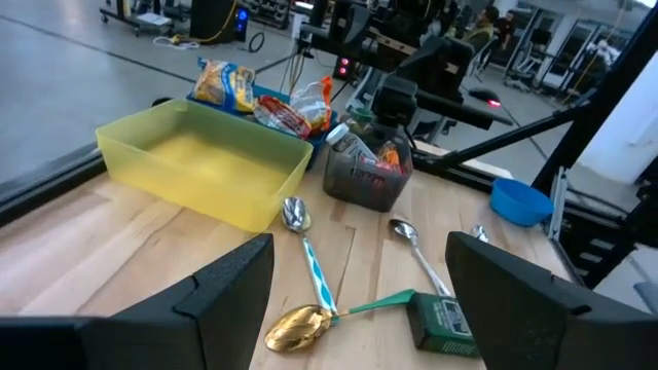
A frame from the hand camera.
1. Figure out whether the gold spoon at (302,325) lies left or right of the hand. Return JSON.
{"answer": "left"}
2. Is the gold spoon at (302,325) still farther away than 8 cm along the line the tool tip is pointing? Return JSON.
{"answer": true}
